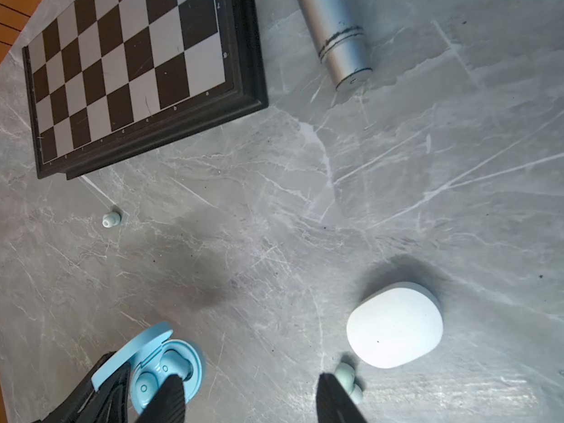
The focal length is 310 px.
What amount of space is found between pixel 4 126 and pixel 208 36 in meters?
0.474

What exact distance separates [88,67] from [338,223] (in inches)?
11.48

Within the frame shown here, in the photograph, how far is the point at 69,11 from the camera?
31.0cm

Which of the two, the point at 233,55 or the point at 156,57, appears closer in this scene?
the point at 233,55

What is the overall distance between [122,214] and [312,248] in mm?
237

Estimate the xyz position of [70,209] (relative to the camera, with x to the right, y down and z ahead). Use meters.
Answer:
(-0.294, -0.002, 0.395)

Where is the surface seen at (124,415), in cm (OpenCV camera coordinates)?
(-11.4, 13.8, 20.8)

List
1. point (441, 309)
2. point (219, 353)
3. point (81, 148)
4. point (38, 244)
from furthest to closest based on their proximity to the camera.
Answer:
point (38, 244) > point (81, 148) > point (219, 353) > point (441, 309)

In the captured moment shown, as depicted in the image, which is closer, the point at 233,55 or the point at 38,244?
the point at 233,55

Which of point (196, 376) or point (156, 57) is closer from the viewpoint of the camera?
point (196, 376)

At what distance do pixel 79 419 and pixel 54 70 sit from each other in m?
0.343

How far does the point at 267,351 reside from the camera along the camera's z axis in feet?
0.877

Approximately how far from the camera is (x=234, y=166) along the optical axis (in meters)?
0.273

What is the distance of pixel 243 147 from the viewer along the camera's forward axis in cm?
26.8

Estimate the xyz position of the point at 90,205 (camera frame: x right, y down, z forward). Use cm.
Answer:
(-25.0, -0.7, 37.2)

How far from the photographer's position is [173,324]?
1.038 feet

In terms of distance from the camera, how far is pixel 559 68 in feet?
0.593

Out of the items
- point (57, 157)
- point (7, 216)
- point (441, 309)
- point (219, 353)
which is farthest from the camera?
point (7, 216)

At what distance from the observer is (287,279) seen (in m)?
0.256

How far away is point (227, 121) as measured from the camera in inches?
10.68

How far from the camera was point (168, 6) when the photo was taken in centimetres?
24.8

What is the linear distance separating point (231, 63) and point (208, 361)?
0.257 m

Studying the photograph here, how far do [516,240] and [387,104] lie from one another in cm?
10.8
